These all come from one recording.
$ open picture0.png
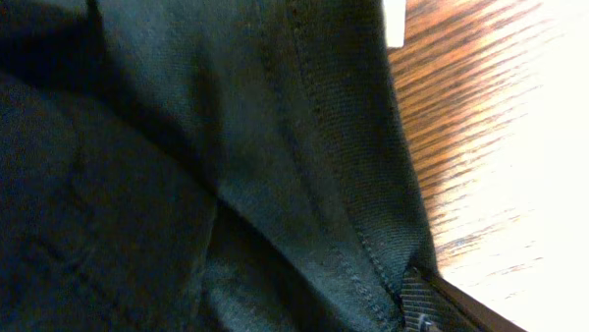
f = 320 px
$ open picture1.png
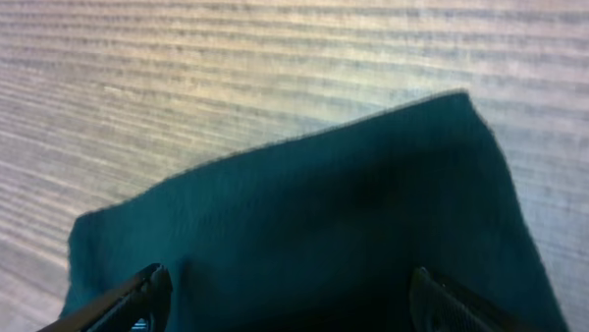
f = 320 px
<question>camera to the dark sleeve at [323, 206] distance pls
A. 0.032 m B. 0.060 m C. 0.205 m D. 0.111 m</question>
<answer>D.</answer>
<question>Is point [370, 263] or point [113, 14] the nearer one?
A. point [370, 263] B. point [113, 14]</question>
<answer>A.</answer>
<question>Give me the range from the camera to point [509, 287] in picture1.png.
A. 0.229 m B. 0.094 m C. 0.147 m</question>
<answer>B.</answer>
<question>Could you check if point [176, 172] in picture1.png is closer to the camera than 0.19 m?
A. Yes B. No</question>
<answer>A.</answer>
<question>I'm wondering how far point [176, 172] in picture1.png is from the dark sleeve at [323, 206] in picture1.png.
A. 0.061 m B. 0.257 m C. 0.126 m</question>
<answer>A.</answer>
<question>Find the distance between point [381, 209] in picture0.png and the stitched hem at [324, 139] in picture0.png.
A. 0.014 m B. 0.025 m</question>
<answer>B.</answer>
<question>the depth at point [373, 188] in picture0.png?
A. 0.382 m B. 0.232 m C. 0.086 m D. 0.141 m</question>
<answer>C.</answer>
